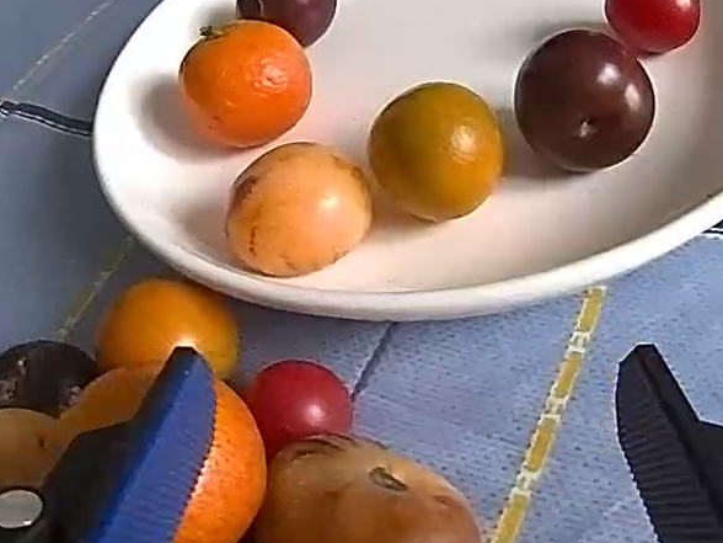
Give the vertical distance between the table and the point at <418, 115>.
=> Measured up from the table, the point at <418, 115> is at 1.7 in.
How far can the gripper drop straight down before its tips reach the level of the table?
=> The tool tip's height over the table is 2.2 in.
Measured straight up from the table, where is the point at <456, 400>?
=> Relative to the table, the height of the point at <456, 400> is 0.0 in.
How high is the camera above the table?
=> The lens's height over the table is 6.6 in.
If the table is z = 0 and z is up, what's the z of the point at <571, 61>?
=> The point at <571, 61> is 1.7 in above the table.
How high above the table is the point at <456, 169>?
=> Relative to the table, the height of the point at <456, 169> is 1.3 in.
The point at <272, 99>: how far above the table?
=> Measured up from the table, the point at <272, 99> is at 1.2 in.
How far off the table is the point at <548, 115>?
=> The point at <548, 115> is 1.3 in above the table.
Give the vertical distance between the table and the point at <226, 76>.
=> Measured up from the table, the point at <226, 76> is at 1.6 in.
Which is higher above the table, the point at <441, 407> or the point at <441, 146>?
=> The one that's higher is the point at <441, 146>.
